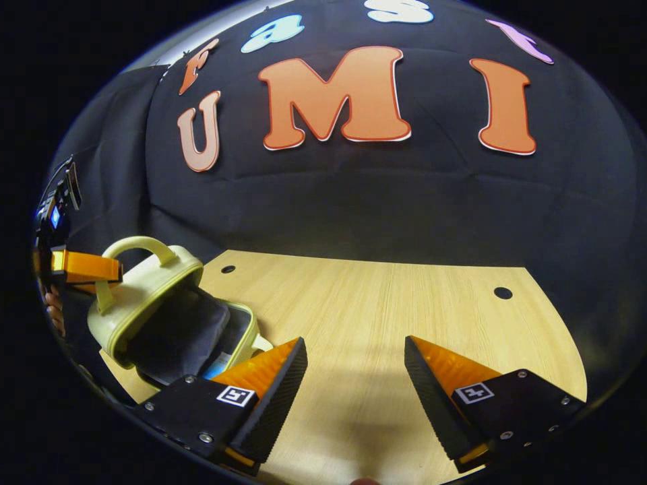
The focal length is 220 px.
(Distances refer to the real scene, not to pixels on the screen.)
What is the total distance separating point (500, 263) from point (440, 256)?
0.204 meters

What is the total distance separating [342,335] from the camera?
39.6 cm

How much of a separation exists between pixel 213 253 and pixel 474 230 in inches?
37.38

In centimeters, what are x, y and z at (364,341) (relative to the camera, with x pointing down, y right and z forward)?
(21.6, 7.3, 37.4)

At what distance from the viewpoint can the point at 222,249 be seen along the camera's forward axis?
0.824 m

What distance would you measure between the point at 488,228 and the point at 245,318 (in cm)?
61.7

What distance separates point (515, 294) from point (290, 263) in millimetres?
677

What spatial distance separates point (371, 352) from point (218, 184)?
0.685 m

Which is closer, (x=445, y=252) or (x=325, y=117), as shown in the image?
(x=325, y=117)

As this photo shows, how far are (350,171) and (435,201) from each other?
0.217 metres

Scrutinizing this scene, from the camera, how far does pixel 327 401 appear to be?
0.842 feet

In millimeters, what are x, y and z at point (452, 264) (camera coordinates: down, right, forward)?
(71, 369, 542)

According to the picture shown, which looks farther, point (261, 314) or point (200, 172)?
point (200, 172)

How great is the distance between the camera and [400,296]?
480mm

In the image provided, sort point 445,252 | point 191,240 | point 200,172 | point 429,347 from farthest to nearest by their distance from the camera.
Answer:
point 191,240
point 200,172
point 445,252
point 429,347

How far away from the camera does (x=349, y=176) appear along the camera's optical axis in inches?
19.32

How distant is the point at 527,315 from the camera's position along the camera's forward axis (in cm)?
30.4

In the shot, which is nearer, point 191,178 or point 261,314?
point 261,314

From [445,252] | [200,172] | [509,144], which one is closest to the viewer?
[509,144]

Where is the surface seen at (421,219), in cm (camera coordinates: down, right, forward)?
(-6.7, 24.0, 49.5)

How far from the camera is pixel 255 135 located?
501mm

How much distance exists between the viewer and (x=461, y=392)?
5.4 centimetres

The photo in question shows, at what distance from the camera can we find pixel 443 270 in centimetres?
54.4
